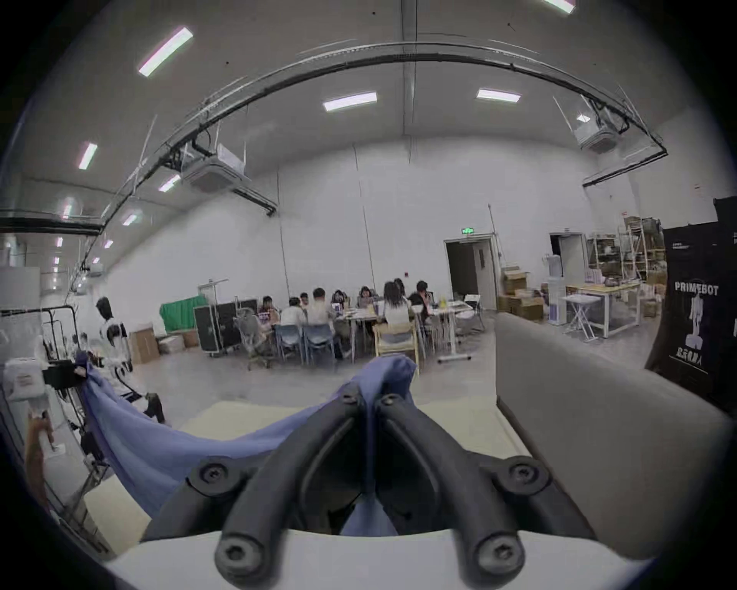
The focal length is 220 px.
I want to know how far the spot at 490,333 is from the camera. -> About 3.92 meters
How far into the scene is the spot at 214,378, counting from the camera? -> About 3.21 meters
If you stretched a string from the spot at 527,212 straight to the spot at 447,126, how long would it be? -> About 3.60 meters
Which of these is closer to the viewer: the spot at 219,272 or the spot at 447,126? -> The spot at 447,126
how far away is the spot at 527,212 from the camera in this shot -> About 5.36 meters
